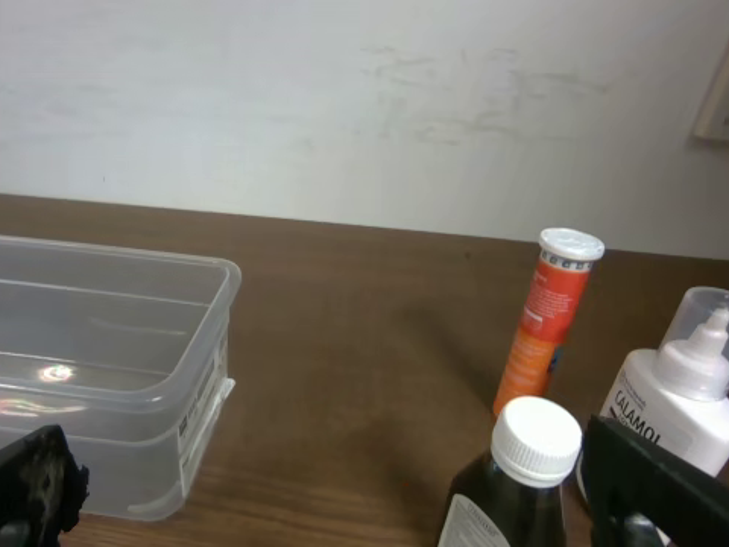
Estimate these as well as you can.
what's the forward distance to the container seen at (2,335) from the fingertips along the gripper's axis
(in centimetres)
23.5
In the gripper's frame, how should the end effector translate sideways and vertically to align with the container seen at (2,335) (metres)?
left: 0.226, down: 0.120
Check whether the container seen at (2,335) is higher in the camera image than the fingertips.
yes
